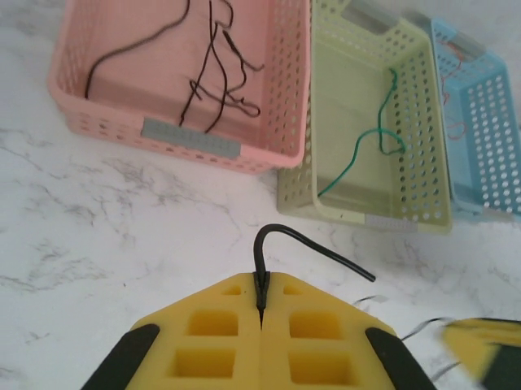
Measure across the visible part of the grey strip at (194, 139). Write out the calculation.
Actual size ≈ 7.8 cm
Endpoints: (143, 126), (239, 151)
Apparent size = sqrt((239 - 143)^2 + (151 - 126)^2) = 99 px
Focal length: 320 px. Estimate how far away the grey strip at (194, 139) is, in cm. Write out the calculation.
Distance from the camera = focal length * actual size / apparent size = 320 * 7.8 / 99 = 25.2 cm
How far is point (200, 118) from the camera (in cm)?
34.6
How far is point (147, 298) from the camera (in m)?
0.287
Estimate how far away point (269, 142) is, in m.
0.353
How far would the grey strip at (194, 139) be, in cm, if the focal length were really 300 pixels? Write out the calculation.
Distance from the camera = focal length * actual size / apparent size = 300 * 7.8 / 99 = 23.6 cm
